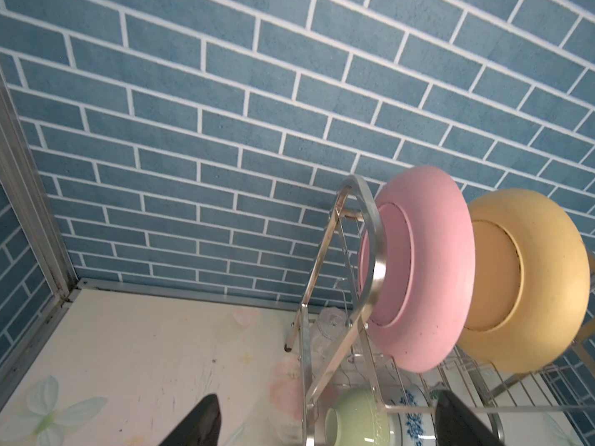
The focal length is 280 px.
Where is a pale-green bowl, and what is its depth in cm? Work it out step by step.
Position in the image: (357, 424)
Edge pixels: (325, 428), (388, 428)
Apparent span = 388 - 325 = 63 px
Real span ≈ 9.4 cm
Distance = focal length × real span / apparent span = 280 × 9.4 / 63 = 41.8 cm
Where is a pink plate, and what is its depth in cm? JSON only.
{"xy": [418, 316], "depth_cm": 23.1}
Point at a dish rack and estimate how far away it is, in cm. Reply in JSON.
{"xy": [546, 387], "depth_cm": 74.7}
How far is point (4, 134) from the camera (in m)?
0.402
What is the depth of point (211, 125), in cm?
42.1
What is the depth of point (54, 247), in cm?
52.9
